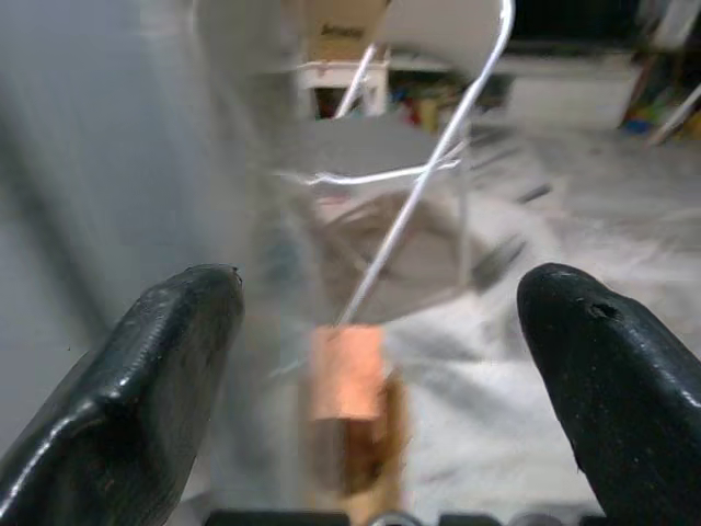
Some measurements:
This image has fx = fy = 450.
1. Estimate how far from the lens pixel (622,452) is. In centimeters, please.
6.6 cm
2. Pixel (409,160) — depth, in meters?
0.964 m
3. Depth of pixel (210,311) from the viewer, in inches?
3.3 in
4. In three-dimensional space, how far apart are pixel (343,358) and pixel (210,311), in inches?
28.8 in
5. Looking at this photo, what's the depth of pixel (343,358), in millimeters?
797 mm
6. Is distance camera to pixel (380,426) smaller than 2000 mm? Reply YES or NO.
YES
